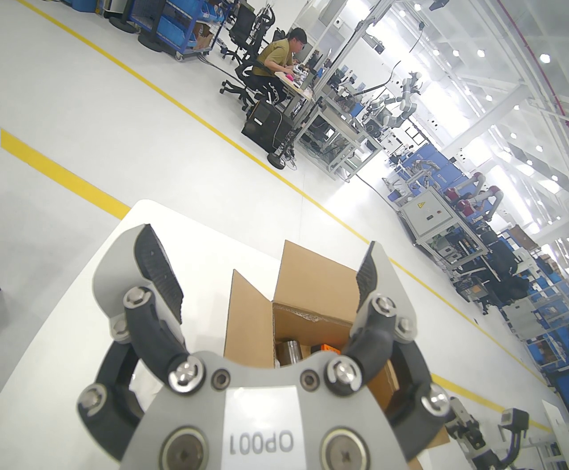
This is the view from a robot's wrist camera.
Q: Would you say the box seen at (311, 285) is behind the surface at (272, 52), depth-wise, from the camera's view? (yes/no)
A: No
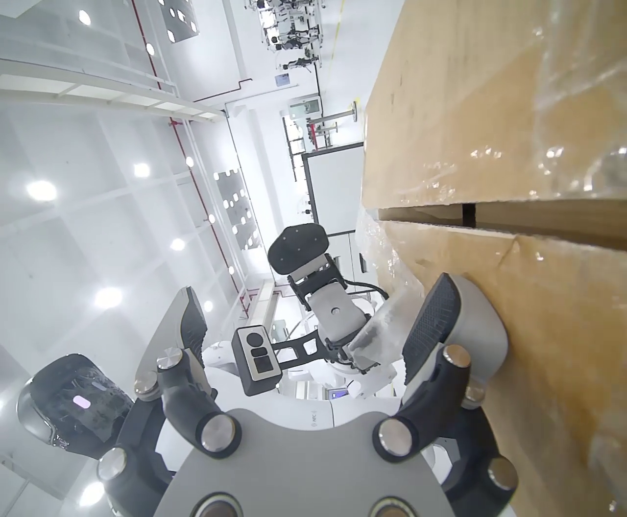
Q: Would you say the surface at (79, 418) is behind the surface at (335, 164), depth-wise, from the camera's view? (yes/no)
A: No
